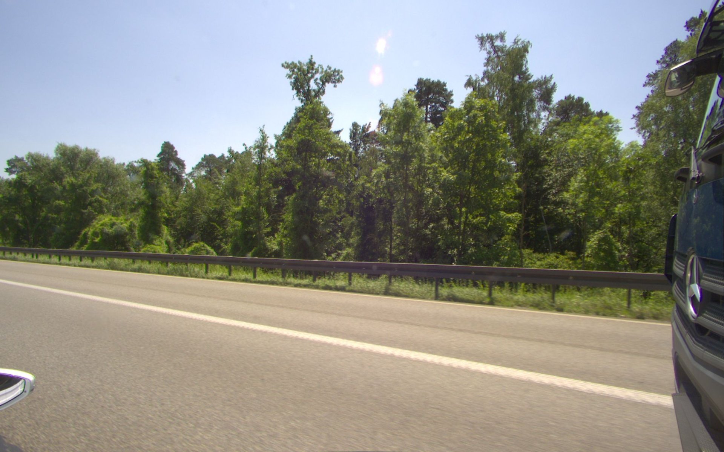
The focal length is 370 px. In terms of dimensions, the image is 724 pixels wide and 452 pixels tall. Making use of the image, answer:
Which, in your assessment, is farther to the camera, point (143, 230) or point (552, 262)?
point (143, 230)

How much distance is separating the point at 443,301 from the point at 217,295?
218 inches

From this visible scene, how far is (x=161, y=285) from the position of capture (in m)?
11.1

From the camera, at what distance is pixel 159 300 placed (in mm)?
8604

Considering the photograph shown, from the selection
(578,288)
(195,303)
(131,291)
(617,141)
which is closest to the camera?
(195,303)

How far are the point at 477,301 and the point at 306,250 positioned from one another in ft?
58.5

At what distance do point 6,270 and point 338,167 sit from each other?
17.4 metres

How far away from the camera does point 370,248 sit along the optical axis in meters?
28.9

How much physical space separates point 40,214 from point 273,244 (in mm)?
45809

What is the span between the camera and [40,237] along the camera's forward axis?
169ft

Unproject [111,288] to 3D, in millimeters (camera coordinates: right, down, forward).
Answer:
(-7039, 1514, 10403)

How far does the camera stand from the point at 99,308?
25.3 ft

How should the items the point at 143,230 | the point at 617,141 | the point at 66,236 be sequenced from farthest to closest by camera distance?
the point at 66,236
the point at 143,230
the point at 617,141

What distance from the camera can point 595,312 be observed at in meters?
7.47

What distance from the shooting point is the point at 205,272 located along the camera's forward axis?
14.3m

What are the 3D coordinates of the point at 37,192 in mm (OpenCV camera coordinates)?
(-43626, -5263, 49665)

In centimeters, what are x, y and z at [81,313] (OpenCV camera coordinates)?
(-542, 150, 714)

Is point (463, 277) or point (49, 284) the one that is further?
point (49, 284)

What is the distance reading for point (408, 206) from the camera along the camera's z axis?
22.9 m

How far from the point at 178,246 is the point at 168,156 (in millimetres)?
34917

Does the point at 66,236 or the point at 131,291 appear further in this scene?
the point at 66,236

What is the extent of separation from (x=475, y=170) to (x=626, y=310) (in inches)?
578

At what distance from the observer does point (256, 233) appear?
29866mm
